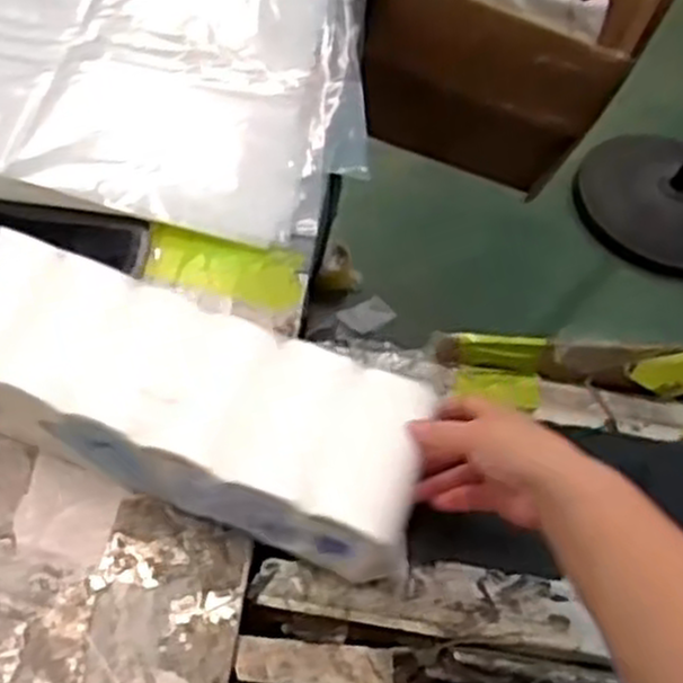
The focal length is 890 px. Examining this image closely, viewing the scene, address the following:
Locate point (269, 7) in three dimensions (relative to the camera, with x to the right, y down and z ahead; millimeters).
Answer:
(-85, -380, 1022)

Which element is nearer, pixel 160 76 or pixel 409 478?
pixel 409 478

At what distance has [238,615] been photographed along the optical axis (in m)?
0.636

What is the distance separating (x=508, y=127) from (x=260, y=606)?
82.5cm

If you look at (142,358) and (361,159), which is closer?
(142,358)

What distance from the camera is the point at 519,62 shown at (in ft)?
3.858

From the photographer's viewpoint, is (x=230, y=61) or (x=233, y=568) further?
(x=230, y=61)

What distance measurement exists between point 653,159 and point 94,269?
1.582m

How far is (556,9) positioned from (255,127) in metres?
0.490

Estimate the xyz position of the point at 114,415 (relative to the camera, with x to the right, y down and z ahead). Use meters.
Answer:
(-0.162, 0.053, 0.615)

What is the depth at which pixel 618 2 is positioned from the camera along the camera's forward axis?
123.2 centimetres

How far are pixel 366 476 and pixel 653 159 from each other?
157.8 centimetres

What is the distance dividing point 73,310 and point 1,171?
0.739ft

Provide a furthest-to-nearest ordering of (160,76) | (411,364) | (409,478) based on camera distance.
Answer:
(160,76) > (411,364) > (409,478)

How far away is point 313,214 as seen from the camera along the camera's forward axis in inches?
34.43

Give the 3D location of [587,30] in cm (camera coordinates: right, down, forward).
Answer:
(29.9, -38.3, 115.6)

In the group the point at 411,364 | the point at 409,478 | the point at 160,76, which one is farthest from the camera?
the point at 160,76

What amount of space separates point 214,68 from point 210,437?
19.02 inches

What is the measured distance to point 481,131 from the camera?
1268 mm

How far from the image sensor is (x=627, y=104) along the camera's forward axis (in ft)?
6.810

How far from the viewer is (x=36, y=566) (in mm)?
626

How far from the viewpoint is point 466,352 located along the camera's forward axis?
0.767 m

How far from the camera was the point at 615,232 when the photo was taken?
202.3cm
